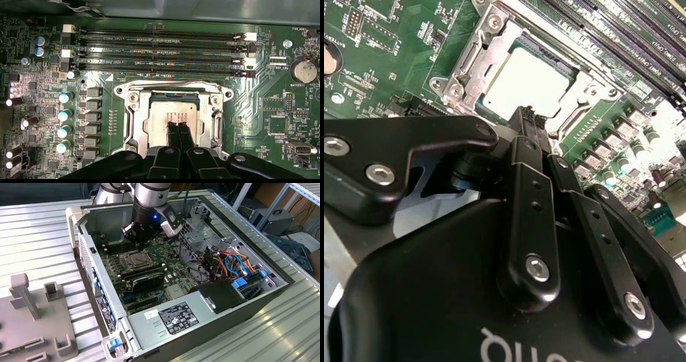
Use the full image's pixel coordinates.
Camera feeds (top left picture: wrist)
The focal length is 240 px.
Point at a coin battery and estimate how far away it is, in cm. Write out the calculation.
Location: (303, 68)
Edges: (290, 71), (317, 71)
Apparent size = 317 - 290 = 27 px
Actual size: about 2.4 cm
Depth = focal length * actual size / apparent size = 240 * 2.4 / 27 = 21.3 cm
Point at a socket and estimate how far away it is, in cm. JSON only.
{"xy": [132, 112], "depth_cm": 20.4}
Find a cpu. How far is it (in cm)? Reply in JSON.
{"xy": [166, 112], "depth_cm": 20.2}
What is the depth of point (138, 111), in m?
0.202
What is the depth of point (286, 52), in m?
0.214
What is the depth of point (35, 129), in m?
0.205
